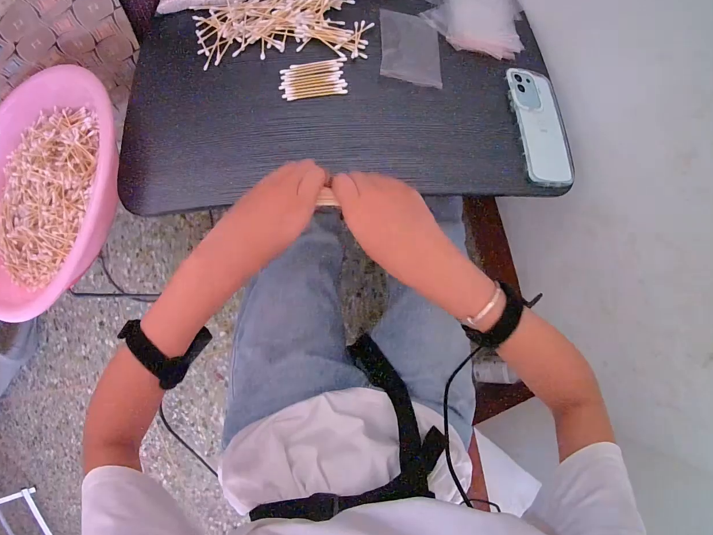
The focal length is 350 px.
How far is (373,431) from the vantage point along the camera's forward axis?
376 millimetres

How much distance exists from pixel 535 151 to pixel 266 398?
18.36 inches

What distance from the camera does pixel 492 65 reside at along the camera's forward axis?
39.1 cm

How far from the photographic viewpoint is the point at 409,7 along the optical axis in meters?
0.383

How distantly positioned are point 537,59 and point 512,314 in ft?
1.305

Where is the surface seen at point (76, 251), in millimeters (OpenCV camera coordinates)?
(-297, -17, 288)

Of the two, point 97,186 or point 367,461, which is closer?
point 97,186

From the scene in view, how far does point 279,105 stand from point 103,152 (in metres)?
0.207

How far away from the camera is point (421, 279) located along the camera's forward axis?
0.290 metres

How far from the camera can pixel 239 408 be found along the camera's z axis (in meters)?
0.425

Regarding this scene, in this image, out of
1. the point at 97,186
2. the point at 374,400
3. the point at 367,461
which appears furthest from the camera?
the point at 374,400

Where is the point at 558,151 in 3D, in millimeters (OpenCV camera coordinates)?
(267, -152, 391)

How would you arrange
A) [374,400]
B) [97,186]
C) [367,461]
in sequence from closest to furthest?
1. [97,186]
2. [367,461]
3. [374,400]

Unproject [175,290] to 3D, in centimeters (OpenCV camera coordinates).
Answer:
(-14.8, 1.9, 26.1)

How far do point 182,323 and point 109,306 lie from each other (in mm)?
736

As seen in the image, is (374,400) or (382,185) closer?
(382,185)

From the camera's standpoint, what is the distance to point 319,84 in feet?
1.207

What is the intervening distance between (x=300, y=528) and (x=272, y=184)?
293 millimetres

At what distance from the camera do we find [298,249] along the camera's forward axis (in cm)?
55.7

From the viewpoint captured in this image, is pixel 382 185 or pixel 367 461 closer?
pixel 382 185

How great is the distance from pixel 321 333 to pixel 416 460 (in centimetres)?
21.8

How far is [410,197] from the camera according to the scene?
1.000 ft

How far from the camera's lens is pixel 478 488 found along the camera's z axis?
2.262 ft
